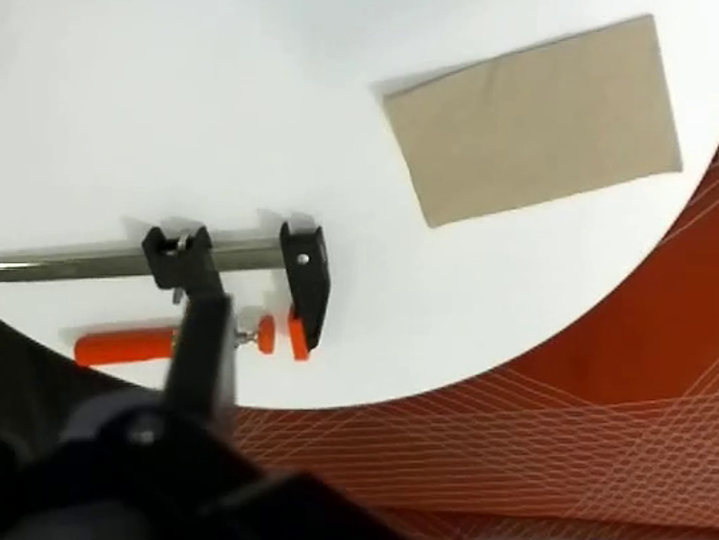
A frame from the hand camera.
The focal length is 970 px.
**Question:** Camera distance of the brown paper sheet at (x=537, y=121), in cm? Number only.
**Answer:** 61.6

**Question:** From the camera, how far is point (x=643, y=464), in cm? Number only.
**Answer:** 116.8

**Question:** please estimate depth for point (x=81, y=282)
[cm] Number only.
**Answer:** 70.8

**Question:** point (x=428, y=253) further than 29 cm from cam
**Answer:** yes

